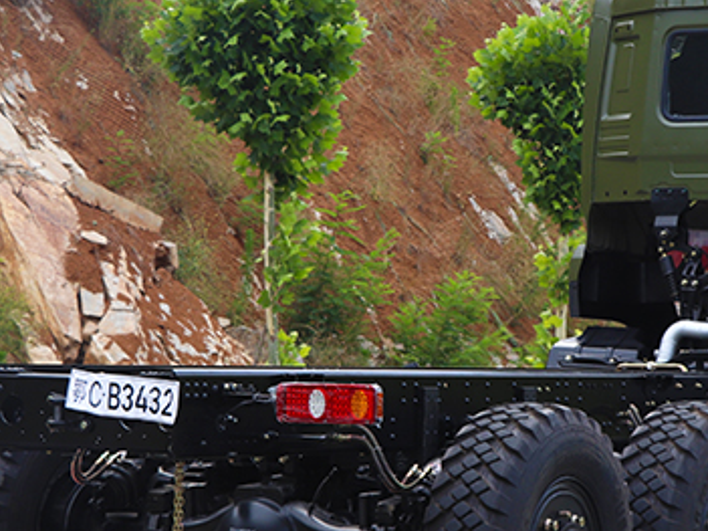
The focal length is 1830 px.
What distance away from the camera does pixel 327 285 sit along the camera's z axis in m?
24.1

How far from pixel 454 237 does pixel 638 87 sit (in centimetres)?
1918

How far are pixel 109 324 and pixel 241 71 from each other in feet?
15.8

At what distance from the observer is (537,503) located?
596 centimetres

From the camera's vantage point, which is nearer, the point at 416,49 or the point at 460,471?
the point at 460,471

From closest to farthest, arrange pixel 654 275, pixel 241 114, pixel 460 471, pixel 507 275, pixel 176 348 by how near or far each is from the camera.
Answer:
pixel 460 471
pixel 654 275
pixel 241 114
pixel 176 348
pixel 507 275

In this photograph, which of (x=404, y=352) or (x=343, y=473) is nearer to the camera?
(x=343, y=473)

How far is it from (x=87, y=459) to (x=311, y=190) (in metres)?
19.9

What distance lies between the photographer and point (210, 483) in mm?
6519

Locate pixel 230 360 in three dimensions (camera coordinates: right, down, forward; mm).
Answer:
(-1522, 1183, 22925)

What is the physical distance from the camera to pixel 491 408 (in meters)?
6.26

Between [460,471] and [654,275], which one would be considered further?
[654,275]

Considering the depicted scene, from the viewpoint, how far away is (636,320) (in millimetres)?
9530

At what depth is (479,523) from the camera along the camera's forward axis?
5.81 m

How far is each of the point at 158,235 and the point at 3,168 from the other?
2.15 m

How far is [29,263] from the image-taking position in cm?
2163

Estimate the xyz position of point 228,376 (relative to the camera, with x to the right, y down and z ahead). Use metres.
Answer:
(-0.41, 0.37, 6.06)

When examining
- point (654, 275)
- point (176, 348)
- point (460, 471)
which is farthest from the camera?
point (176, 348)

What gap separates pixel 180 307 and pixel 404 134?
769 cm

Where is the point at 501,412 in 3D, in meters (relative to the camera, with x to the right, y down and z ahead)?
(0.49, 0.49, 6.12)

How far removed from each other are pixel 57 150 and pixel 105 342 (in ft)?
10.9

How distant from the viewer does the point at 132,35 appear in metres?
26.8

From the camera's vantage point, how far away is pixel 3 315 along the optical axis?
19.5m
